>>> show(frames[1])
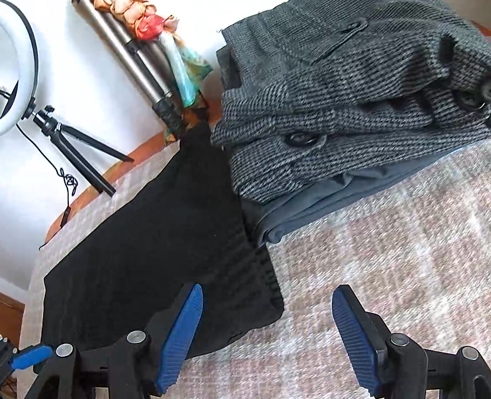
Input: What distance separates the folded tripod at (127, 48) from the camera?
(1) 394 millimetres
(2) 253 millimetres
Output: 2
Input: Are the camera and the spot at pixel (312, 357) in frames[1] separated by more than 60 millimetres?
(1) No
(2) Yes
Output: 2
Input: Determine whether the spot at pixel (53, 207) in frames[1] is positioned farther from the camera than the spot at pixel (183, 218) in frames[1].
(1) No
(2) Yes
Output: 2
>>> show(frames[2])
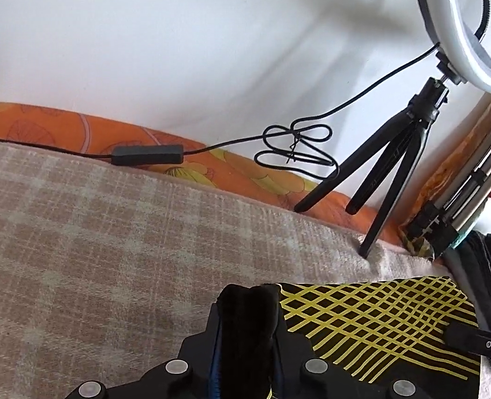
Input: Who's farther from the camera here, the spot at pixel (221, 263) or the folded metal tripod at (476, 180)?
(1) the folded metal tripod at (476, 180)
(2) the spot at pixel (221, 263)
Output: 1
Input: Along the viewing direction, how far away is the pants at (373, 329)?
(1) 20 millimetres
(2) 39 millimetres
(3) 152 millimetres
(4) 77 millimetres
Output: 3
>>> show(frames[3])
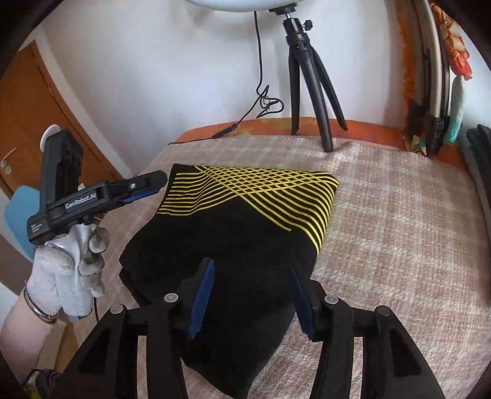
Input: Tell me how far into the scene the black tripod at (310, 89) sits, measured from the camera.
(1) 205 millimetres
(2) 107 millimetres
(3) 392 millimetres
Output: 1
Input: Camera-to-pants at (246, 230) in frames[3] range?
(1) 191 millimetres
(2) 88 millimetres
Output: 1
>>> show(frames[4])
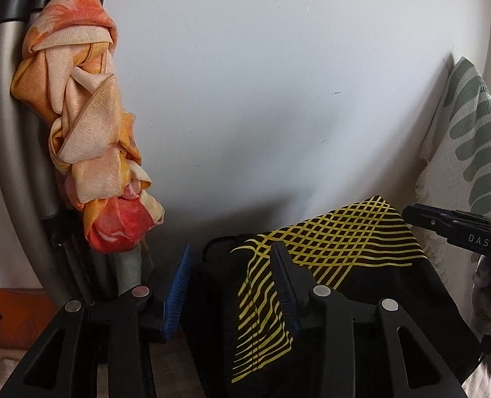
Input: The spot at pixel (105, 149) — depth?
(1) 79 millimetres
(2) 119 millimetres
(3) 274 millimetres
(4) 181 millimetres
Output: 1
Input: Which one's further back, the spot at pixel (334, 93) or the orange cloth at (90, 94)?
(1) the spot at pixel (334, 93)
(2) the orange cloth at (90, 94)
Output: 1
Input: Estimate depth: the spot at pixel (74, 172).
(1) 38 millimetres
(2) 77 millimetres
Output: 2
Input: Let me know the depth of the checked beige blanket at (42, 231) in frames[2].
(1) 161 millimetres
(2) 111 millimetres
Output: 1
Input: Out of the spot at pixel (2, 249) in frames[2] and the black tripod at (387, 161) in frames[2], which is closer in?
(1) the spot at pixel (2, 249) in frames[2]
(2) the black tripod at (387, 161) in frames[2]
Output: 1
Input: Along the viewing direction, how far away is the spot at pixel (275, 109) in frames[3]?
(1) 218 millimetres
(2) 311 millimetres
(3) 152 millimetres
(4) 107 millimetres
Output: 2
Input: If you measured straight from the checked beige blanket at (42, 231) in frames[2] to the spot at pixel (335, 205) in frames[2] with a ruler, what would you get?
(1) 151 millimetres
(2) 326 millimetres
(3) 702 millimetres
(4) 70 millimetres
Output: 2
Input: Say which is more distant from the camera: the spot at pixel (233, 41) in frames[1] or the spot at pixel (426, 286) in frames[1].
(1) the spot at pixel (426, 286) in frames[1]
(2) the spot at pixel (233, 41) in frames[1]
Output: 2
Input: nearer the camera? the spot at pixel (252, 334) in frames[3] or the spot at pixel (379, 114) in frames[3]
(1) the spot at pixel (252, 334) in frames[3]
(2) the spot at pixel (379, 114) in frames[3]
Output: 1
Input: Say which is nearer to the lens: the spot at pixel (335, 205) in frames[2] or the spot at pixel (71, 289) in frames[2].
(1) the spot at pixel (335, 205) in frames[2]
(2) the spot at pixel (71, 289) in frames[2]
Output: 2
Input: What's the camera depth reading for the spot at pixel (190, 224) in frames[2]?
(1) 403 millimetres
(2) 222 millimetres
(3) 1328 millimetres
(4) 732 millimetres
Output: 2
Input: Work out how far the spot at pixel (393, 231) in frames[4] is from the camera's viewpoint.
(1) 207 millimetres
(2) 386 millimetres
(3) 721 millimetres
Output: 1
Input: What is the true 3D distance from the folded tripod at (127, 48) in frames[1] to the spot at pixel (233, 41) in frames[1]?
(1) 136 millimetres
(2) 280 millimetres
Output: 1
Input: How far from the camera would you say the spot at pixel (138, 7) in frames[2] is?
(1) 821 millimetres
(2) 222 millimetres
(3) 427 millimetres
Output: 2
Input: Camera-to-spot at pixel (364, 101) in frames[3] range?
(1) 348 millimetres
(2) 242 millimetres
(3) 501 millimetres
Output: 2
